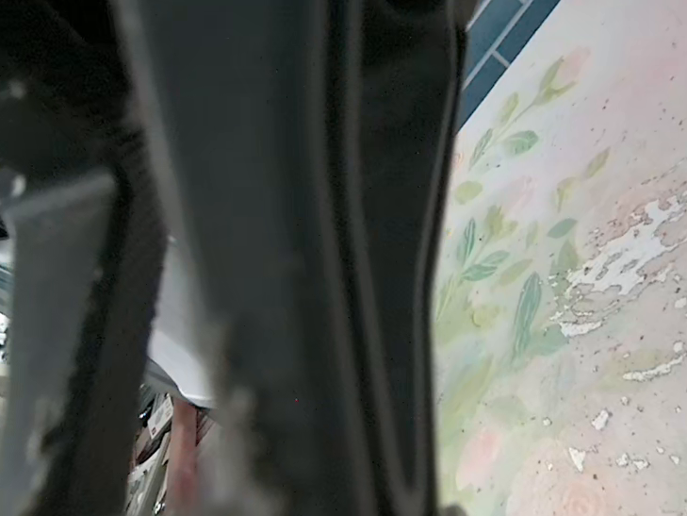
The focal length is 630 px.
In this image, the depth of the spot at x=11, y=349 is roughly 64 millimeters.
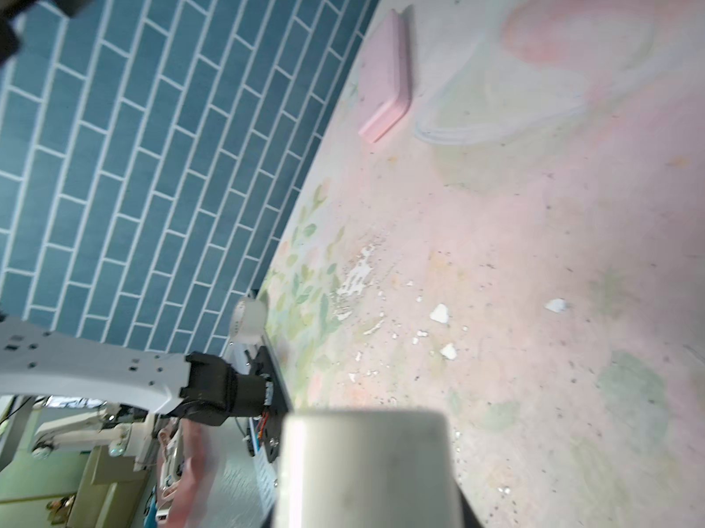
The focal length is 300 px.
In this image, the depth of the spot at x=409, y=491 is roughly 56 millimeters.
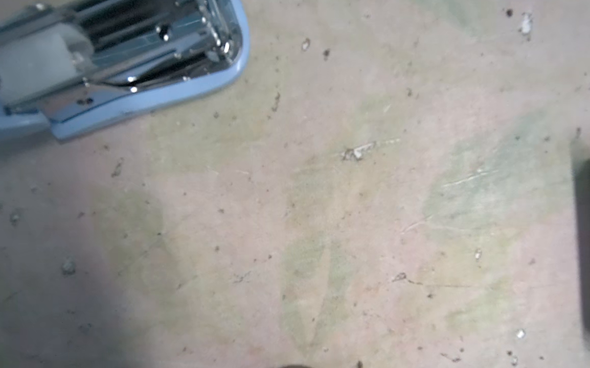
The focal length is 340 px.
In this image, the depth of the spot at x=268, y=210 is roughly 102 millimeters.
